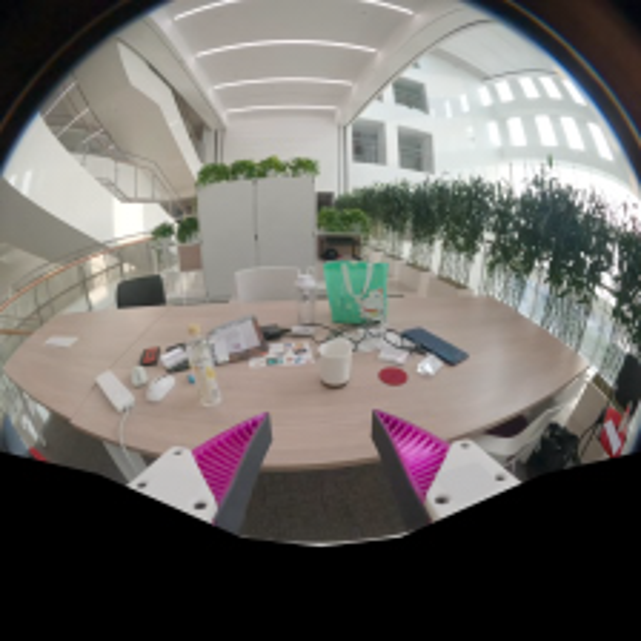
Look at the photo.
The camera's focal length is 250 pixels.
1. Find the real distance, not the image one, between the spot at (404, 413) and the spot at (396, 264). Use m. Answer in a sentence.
The Euclidean distance from the spot at (404, 413) to the spot at (396, 264) measures 3.71 metres.
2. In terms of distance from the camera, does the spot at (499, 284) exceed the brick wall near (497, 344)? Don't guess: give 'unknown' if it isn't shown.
unknown
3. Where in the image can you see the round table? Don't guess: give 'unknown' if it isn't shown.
(430, 387)
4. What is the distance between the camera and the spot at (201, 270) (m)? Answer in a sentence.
The spot at (201, 270) has a depth from the camera of 3.27 metres.
